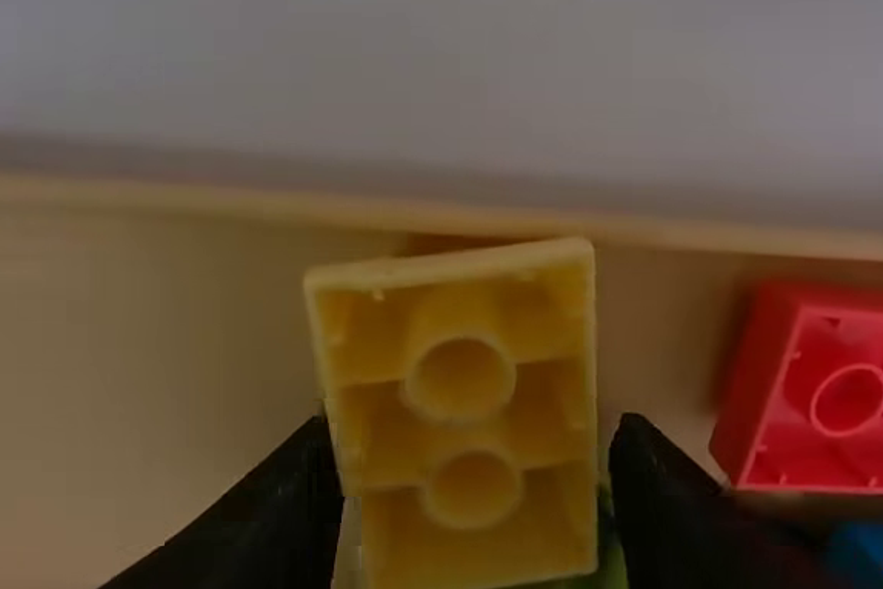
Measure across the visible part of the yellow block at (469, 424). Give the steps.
True size ≈ 3.5 cm
Edge pixels: (333, 439), (596, 411)
Size in pixels = √((596 - 333)² + (439 - 411)²) = 264 px
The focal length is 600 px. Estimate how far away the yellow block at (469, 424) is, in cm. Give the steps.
Depth = focal length · true size / size in pixels = 600 · 3.5 / 264 = 8.0 cm
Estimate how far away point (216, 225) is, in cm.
8.4
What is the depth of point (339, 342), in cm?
7.7
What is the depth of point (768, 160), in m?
0.09
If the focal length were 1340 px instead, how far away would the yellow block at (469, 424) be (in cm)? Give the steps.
Depth = focal length · true size / size in pixels = 1340 · 3.5 / 264 = 17.8 cm
